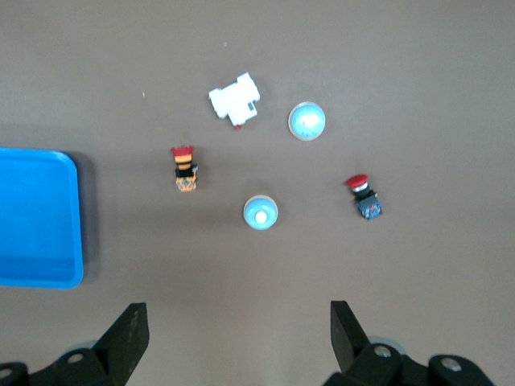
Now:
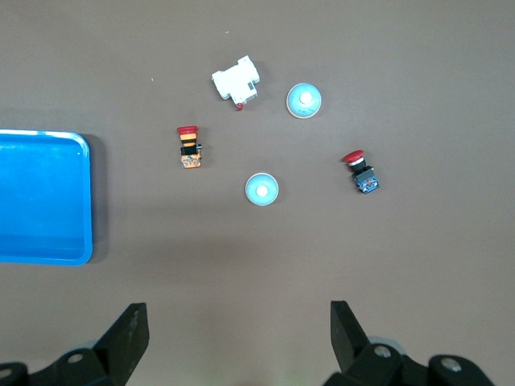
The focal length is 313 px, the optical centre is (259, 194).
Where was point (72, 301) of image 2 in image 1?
[64, 321]
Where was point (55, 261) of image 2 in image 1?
[45, 284]
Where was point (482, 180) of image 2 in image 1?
[487, 206]
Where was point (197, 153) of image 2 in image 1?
[193, 175]
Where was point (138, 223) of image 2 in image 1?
[130, 245]
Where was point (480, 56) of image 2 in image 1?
[495, 77]
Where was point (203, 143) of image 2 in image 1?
[198, 163]
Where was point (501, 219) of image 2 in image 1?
[503, 244]
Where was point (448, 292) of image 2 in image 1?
[445, 314]
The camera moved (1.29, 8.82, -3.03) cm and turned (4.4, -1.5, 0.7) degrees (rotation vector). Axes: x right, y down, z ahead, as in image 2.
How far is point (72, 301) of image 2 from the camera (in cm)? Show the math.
Match in image 1: (64, 321)
Lens distortion: small
Without the rotation = (64, 321) rotated by (-4.4, 1.5, -0.7) degrees = (70, 350)
Disparity in y = 350 − 301 = 49 px
Pixels from centre = 350 − 194 = 156 px
Depth = (focal length × move down − pixels from centre × move ahead) ÷ disparity = (313 × 8.82 − 156 × (-3.03)) ÷ 49 = (2760.66 − (-472.68)) ÷ 49 = 3233.34 ÷ 49 = 66.0 cm
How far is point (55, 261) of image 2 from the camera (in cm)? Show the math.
Match in image 1: (45, 284)
Lens distortion: small
Without the rotation = (45, 284) rotated by (-4.4, 1.5, -0.7) degrees = (53, 311)
Disparity in y = 311 − 261 = 50 px
Pixels from centre = 311 − 194 = 117 px
Depth = (focal length × move down − pixels from centre × move ahead) ÷ disparity = (313 × 8.82 − 117 × (-3.03)) ÷ 50 = (2760.66 − (-354.51)) ÷ 50 = 3115.17 ÷ 50 = 62.3 cm
